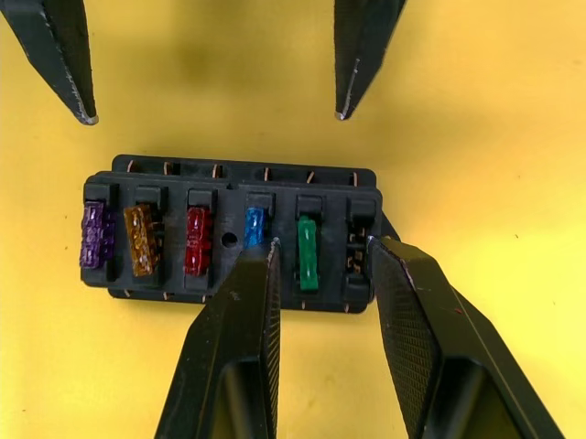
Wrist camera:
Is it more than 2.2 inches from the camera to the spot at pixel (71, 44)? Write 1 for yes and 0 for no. 1
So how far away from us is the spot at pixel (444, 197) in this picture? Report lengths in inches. About 5.2 inches.
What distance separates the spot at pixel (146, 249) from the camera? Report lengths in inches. Around 3.9 inches.
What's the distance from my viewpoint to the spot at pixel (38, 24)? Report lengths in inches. I'd estimate 3.2 inches.
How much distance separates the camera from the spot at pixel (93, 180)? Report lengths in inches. Roughly 4.1 inches.
